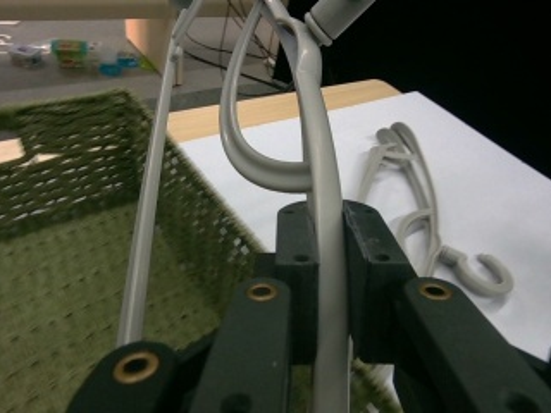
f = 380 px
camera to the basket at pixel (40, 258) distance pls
325 millimeters

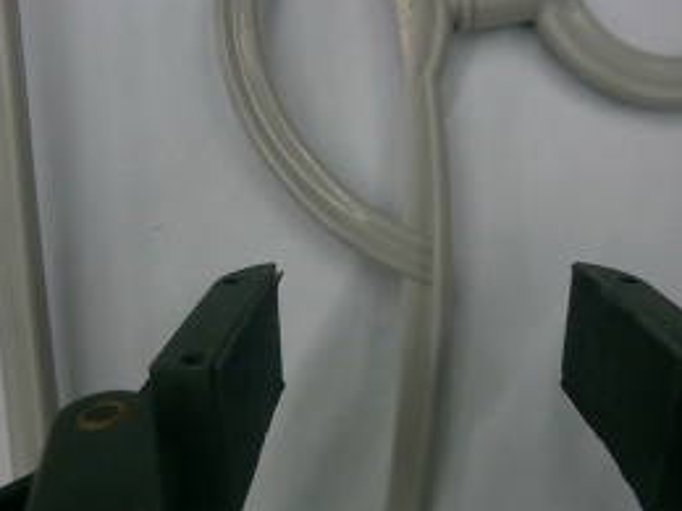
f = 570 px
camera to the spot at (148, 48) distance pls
150 millimeters

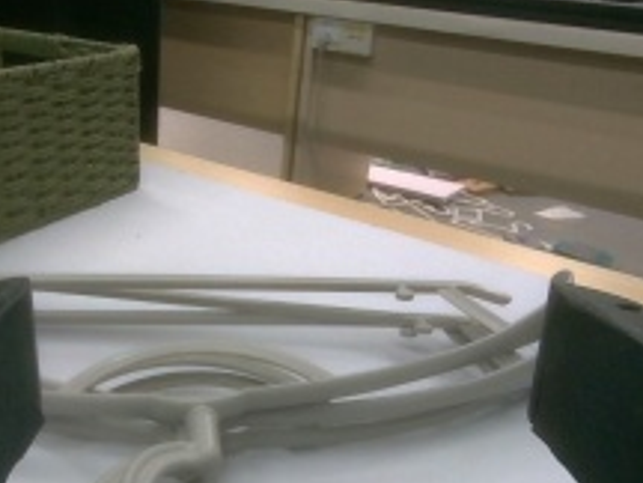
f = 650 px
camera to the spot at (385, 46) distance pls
1679 millimeters

